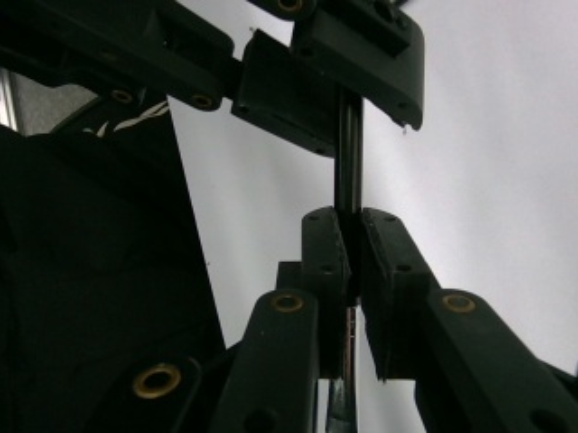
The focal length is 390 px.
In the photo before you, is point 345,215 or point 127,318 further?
point 127,318

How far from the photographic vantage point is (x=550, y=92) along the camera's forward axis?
17.2 cm

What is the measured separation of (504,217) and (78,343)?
25.3cm

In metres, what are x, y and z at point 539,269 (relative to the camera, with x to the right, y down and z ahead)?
(0.113, 0.024, 0.169)

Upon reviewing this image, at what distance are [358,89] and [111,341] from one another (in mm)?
241

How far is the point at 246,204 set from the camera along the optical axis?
0.216 m

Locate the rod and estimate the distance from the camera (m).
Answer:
(347, 157), 0.085 m

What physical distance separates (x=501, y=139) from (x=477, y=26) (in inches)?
2.26

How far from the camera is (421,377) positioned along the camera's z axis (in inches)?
2.72

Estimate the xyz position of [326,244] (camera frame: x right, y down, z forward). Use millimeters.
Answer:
(8, 6, 79)

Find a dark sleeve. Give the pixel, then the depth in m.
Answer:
(47, 298), 0.252 m

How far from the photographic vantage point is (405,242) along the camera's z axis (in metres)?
0.080

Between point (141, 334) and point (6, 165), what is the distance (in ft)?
0.505

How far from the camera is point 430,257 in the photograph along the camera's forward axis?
0.184 m

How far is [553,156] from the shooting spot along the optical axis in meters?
0.170

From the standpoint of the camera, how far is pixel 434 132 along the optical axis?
0.614 ft

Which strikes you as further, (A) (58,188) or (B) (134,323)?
(A) (58,188)

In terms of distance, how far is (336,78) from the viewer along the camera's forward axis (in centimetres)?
7.3

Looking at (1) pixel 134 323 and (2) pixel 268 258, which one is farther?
(1) pixel 134 323
